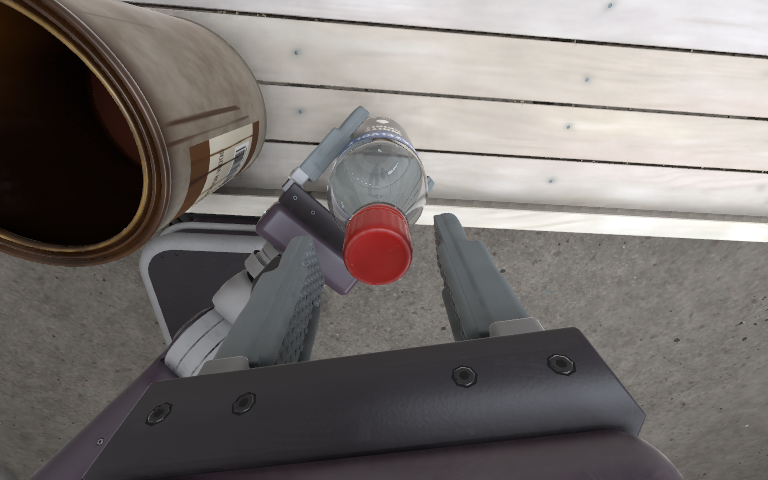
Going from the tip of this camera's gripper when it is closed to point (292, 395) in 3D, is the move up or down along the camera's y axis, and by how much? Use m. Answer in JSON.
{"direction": "down", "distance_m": 0.026}

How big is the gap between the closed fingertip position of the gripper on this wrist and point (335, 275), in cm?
11.4

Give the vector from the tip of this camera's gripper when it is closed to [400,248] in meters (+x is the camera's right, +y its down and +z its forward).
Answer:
(0.012, -0.001, -0.010)

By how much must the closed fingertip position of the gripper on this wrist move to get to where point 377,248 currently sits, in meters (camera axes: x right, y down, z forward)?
(0.001, -0.001, -0.011)

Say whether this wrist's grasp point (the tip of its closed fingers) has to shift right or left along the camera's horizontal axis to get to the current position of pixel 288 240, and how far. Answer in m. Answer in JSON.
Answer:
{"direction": "left", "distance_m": 0.071}

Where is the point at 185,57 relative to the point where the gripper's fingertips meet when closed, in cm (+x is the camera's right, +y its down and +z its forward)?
(-13.8, -13.5, 6.6)

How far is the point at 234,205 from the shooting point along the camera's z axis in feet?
1.21

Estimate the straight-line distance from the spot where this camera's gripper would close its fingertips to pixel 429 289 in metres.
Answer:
0.96

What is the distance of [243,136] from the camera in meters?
0.29

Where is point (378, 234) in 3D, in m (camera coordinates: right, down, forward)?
(-0.002, -0.002, 0.139)

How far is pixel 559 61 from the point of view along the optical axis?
1.061ft

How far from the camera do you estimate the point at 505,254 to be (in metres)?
1.02

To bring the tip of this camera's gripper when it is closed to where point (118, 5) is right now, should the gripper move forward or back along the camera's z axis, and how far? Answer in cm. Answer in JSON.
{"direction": "forward", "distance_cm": 4.5}

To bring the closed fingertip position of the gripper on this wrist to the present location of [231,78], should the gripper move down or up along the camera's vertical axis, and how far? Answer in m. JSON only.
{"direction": "up", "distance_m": 0.149}

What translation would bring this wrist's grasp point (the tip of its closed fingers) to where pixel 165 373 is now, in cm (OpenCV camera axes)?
(-16.1, 9.6, 7.8)

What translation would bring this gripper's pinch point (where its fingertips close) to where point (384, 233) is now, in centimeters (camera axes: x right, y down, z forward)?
(0.4, -0.8, -1.5)

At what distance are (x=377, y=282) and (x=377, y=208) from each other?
0.122 feet

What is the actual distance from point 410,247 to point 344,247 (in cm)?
3.1

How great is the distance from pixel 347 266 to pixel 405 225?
36 mm

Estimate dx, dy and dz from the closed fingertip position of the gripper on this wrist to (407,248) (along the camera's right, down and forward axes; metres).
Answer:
(0.015, -0.001, -0.011)
